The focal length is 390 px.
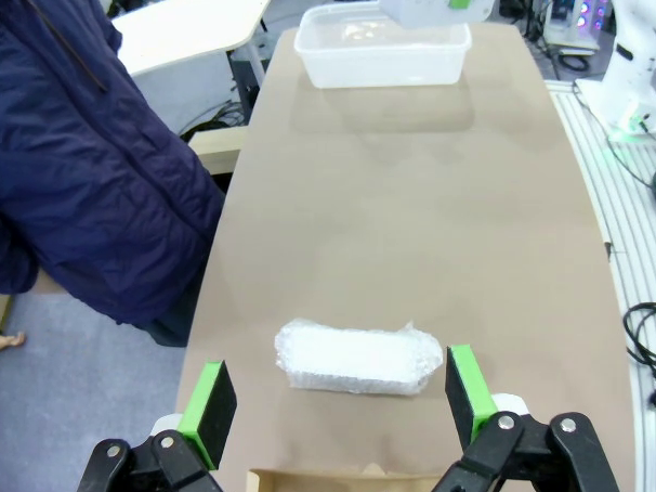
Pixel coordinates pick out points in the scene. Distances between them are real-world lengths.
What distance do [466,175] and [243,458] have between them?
0.515 m

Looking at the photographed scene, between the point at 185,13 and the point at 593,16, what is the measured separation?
8.670ft

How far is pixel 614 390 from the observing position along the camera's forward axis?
0.380 metres

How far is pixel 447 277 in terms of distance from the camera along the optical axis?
0.503m

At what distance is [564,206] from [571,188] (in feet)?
0.143

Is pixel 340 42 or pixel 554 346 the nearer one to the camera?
pixel 554 346

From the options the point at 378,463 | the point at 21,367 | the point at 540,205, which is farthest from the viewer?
the point at 21,367

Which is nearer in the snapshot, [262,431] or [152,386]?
[262,431]

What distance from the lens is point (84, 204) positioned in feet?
1.570

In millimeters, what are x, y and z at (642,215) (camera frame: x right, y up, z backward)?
(660, 69, -637)

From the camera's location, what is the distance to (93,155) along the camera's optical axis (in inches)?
18.64

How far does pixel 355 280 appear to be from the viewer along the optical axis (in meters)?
0.523

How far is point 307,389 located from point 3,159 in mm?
480

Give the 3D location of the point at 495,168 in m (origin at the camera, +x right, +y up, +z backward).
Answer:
(0.267, 0.125, -0.583)

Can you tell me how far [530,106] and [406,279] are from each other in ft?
1.441

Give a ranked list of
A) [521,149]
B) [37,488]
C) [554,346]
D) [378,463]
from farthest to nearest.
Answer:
[37,488], [521,149], [554,346], [378,463]

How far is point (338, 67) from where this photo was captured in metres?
0.680

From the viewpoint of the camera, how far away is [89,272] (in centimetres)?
55.5

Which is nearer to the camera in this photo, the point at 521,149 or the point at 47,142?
the point at 47,142

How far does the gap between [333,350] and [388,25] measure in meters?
0.710

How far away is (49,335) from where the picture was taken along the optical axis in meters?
1.682

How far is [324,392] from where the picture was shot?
45.2cm

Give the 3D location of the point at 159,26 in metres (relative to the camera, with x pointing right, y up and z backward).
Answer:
(-0.595, 0.774, -1.149)
